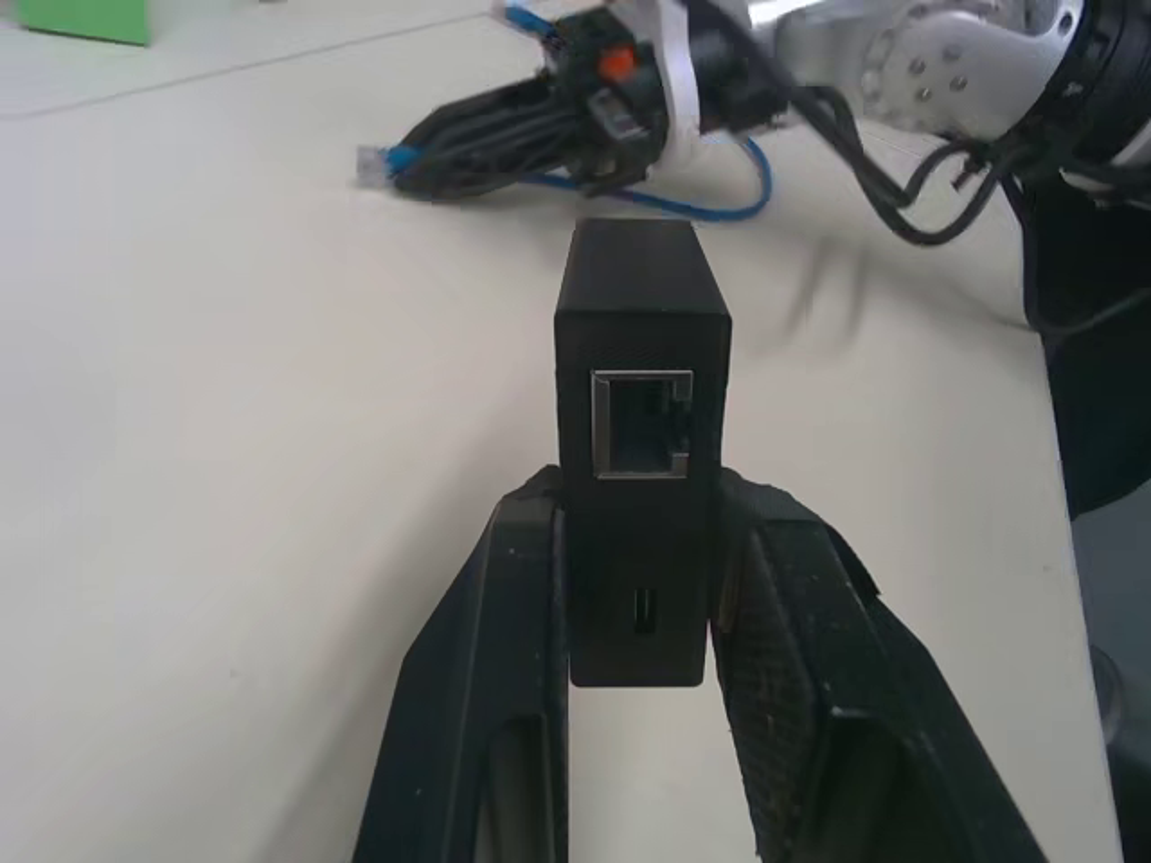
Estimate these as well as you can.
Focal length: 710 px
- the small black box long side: 7 cm
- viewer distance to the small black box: 8 cm
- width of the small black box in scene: 2 cm
